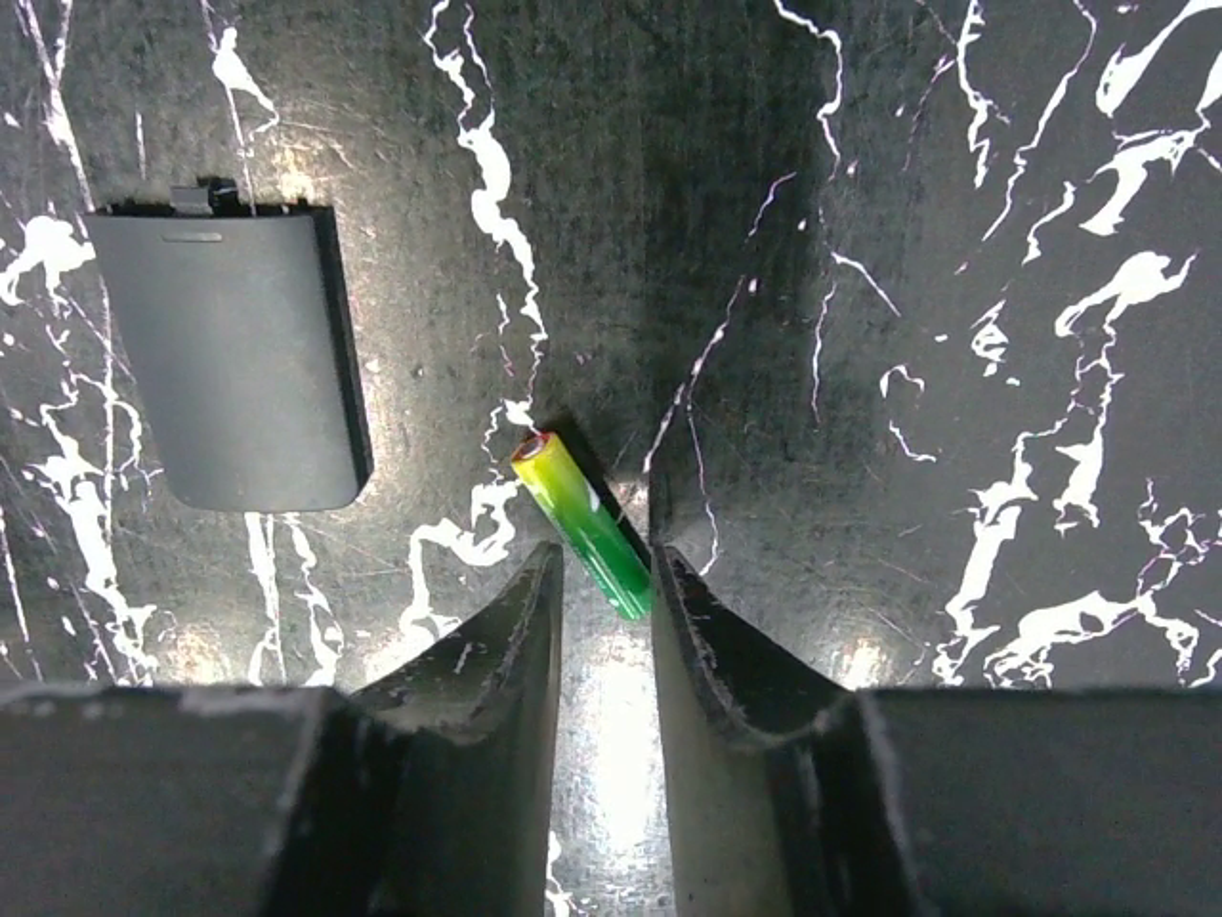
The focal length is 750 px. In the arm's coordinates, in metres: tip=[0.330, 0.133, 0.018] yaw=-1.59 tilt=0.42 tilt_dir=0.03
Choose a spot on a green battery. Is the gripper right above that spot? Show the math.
Green battery: pixel (545, 467)
Going straight down, the gripper lands at: (609, 564)
Gap right in the image: about -0.011 m
Gap up in the image: about 0.022 m
Image right, in the arm's axes = (cos(yaw), sin(yaw)) = (cos(-1.59), sin(-1.59)) = (-0.019, -1.000)
Image up, in the arm's axes = (-sin(yaw), cos(yaw)) = (1.000, -0.019)
Move = gap right * image right + gap up * image up = -0.011 * (-0.019, -1.000) + 0.022 * (1.000, -0.019) = (0.022, 0.011) m
New position = tip + move = (0.330, 0.133) + (0.022, 0.011) = (0.352, 0.144) m
Length of the move = sqrt(0.022^2 + 0.011^2) = 0.025 m
Lined up (within 0.02 m)? 0.025 >= 0.02, so no
